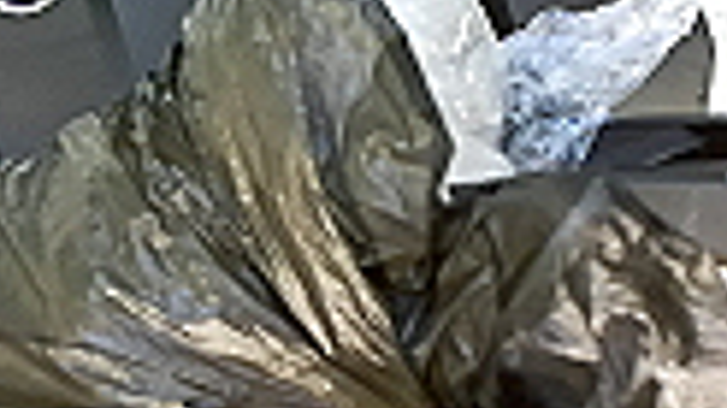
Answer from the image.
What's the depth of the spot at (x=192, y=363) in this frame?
Depth: 13.0 cm.

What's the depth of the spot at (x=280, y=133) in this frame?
Depth: 12.5 cm.

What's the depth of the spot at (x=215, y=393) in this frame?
Depth: 12.9 cm.

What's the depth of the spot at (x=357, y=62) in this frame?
Depth: 12.9 cm.

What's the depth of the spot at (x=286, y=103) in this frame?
Depth: 12.7 cm.

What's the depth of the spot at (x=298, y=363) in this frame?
Depth: 12.8 cm.

